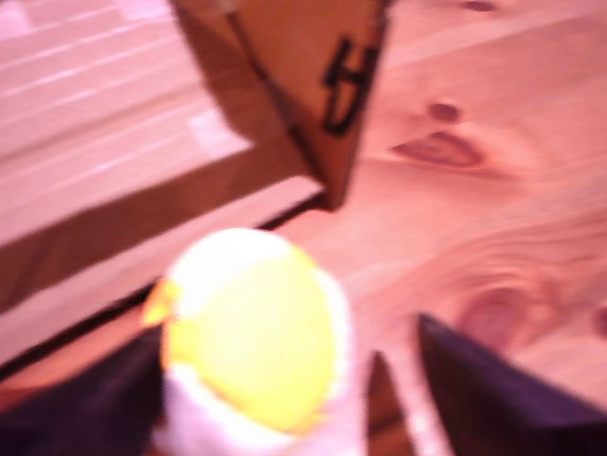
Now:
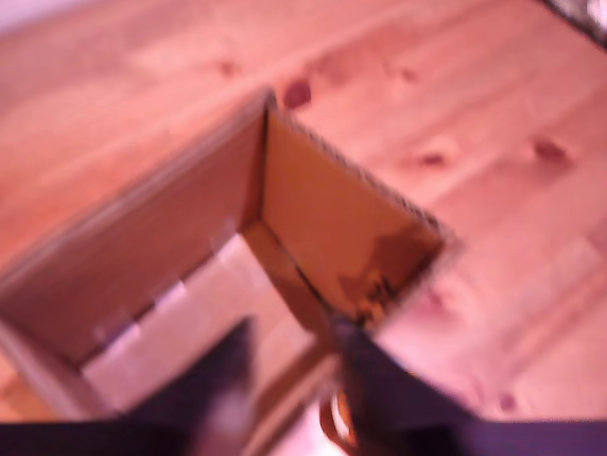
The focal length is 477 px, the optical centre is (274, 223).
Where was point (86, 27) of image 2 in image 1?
out of view
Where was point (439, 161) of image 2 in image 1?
[489, 8]
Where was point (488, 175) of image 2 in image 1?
[563, 32]
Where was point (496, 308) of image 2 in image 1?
[580, 180]
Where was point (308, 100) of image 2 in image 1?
out of view
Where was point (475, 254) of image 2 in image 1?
[544, 110]
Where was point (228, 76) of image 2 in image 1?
out of view
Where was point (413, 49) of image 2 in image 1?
out of view
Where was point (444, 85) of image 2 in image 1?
out of view
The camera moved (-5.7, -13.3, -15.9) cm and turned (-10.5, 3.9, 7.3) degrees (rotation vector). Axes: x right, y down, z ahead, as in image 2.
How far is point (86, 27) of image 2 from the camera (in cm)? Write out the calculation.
In image 1: out of view, so can't triangulate
Depth ≈ 46.0 cm
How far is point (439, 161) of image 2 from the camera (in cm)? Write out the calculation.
In image 1: (489, 8)
Lens distortion: small
Corrected for the turn = (489, 8) rotated by (10.5, -3.9, -7.3) degrees = (436, -127)
Parallax in y = -127 - 161 = -288 px
Pixels from centre = -127 - 223 = -350 px
Depth = (focal length × move down - pixels from centre × move ahead) / parallax = (477 × (-13.3) - (-350) × (-15.9)) / (-288) = (-6344.1 - 5565) / (-288) = -11909.1 / (-288) = 41.4 cm
